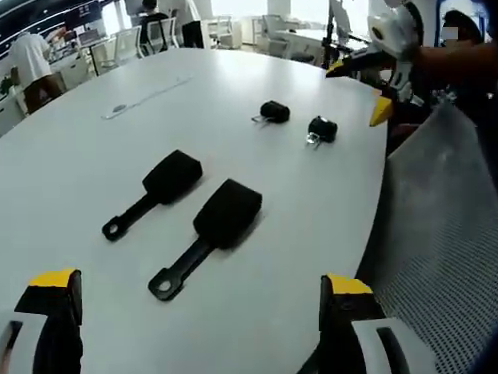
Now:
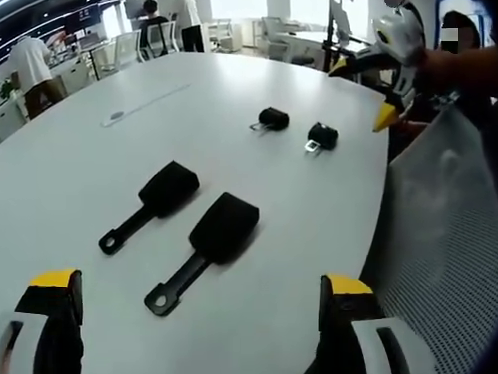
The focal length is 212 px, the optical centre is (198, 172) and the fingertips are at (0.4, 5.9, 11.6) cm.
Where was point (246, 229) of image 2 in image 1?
[249, 215]
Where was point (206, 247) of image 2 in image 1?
[209, 232]
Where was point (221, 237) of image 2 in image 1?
[224, 222]
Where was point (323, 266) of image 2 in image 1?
[322, 257]
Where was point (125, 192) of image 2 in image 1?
[128, 181]
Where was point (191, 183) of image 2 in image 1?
[194, 171]
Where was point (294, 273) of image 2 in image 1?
[296, 261]
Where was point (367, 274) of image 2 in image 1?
[365, 266]
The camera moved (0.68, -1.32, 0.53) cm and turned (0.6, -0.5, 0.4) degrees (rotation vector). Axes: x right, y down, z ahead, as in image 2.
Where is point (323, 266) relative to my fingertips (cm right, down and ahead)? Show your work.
In image 1: (322, 257)
Lens distortion: too large to triangulate
Depth by eye: about 19.2 cm
Right of the camera: about 14.1 cm
Down from the camera: about 10.6 cm
Offset = (right, down, depth) - fingertips = (14.1, 10.6, 19.2) - (0.4, 5.9, 11.6) = (13.7, 4.7, 7.6) cm
Would the fingertips close on that exact spot? no
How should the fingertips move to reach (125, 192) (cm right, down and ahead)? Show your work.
In image 1: (128, 181)
Lens distortion: small
Corrected for the turn = (128, 181) rotated by (-0.6, 0.5, -0.4) degrees = (130, 184)
Parallax in y = 184 - 192 = -8 px, too small to triangulate
Depth by eye: about 31.6 cm
Right of the camera: about -11.4 cm
Down from the camera: about 3.1 cm
Offset = (right, down, depth) - fingertips = (-11.4, 3.1, 31.6) - (0.4, 5.9, 11.6) = (-11.8, -2.8, 20.0) cm
Would the fingertips close on that exact spot? no
